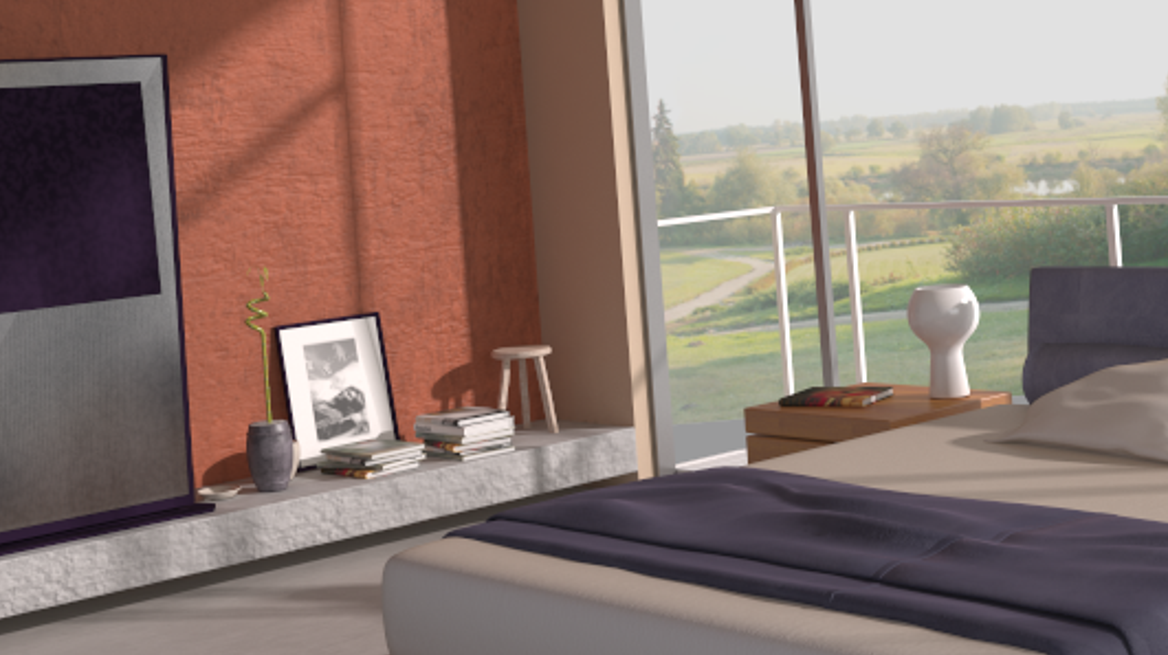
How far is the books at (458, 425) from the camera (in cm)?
753.3
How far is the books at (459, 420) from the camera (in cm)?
753.8
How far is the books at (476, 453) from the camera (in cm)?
753.0
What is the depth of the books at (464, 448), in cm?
753.5
